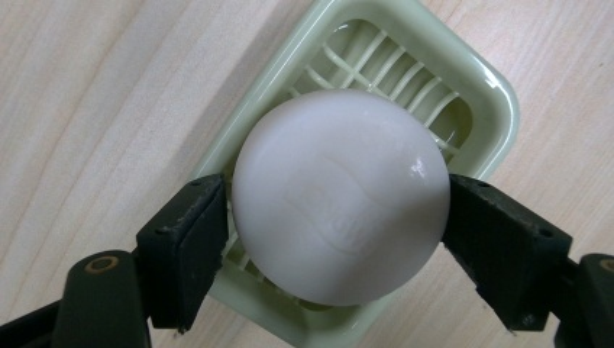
What's the depth to the spot at pixel (155, 267)?
6.5 centimetres
Based on this photo, what's the distance between the spot at pixel (64, 151) and the pale green slatted soap dish at (484, 93)?
16.4 centimetres
Which is at a greater distance from the camera, the round white soap bar at (341, 196) or the pale green slatted soap dish at (484, 93)?
The pale green slatted soap dish
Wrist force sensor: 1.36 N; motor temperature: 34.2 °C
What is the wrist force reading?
1.36 N
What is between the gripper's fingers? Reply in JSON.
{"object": "round white soap bar"}
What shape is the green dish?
The green dish is rectangular with rounded corners.
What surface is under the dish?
The dish is on a light surface with a wood-grain look.
